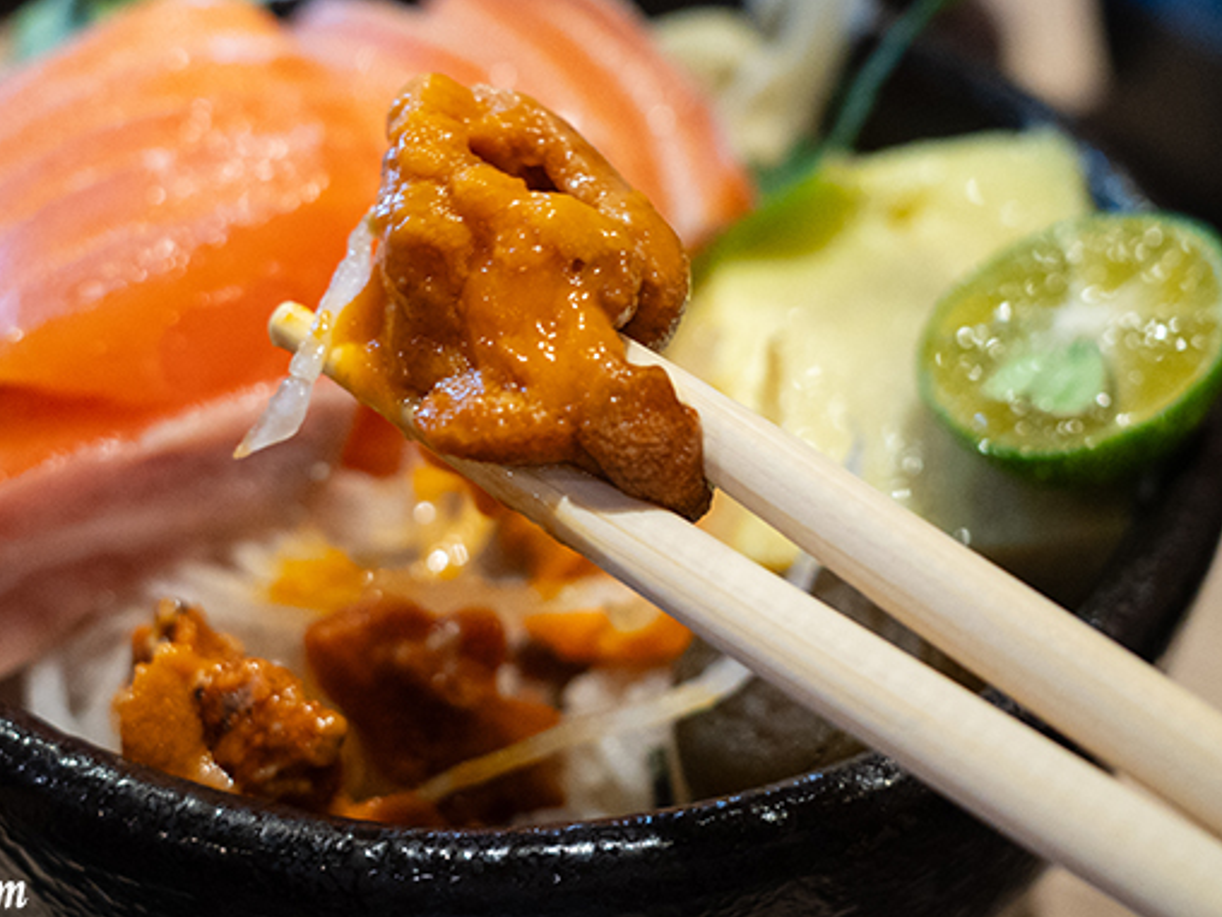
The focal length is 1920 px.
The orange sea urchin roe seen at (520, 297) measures twenty-five millimetres across.
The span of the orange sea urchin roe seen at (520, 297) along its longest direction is thirty-seven millimetres.
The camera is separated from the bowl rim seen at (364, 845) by one hundred thirty-six millimetres.
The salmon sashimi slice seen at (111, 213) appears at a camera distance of one hundred eighty-two millimetres.
